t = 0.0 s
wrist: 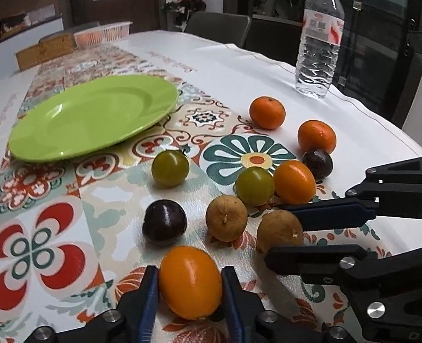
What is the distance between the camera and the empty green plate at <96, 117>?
25.6 cm
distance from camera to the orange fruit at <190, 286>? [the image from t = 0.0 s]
9.3 cm
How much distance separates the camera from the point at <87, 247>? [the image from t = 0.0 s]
13.1 cm
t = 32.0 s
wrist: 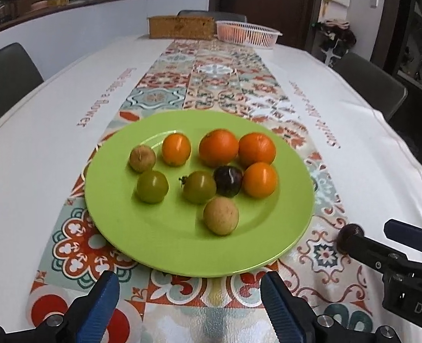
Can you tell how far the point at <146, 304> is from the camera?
13.7 cm
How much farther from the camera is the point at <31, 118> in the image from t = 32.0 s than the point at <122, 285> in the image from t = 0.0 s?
21.4 cm
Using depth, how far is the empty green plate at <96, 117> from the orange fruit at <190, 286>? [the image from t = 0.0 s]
24.0 cm
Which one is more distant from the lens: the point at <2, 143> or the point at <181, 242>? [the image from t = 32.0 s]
the point at <2, 143>
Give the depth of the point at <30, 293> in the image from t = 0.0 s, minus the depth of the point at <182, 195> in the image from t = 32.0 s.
-10.9 cm
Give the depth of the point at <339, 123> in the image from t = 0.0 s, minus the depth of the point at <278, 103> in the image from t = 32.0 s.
-10.1 cm
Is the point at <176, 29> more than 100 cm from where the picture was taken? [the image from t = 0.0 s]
yes
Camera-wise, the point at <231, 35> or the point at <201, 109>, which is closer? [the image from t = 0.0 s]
the point at <201, 109>
